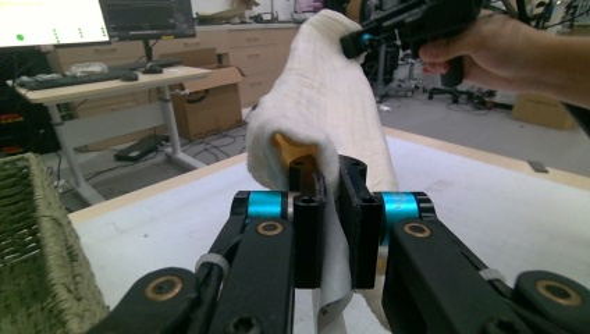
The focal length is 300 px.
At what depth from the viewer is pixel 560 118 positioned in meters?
2.51

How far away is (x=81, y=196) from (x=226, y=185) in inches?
61.75

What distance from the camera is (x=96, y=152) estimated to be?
234.1 cm

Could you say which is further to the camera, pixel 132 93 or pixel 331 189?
pixel 132 93

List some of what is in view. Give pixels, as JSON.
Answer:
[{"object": "cloth", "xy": [320, 105]}]

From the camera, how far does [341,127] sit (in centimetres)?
19.3

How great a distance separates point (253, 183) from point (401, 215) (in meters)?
0.42

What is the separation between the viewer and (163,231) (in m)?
0.39

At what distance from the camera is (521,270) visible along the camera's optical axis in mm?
313

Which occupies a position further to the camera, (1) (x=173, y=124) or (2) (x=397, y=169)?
(1) (x=173, y=124)

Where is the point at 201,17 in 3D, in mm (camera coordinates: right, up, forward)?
(-882, 1402, 2811)

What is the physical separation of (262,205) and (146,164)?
2281 millimetres

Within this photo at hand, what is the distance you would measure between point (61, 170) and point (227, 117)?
1.25 meters

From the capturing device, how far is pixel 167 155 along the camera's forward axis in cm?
215.8

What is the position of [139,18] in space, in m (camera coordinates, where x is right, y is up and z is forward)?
(-0.836, 0.798, 1.611)

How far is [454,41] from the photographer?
0.30 m

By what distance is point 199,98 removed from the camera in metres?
2.40

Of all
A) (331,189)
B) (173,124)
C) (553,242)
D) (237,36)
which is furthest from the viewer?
(237,36)
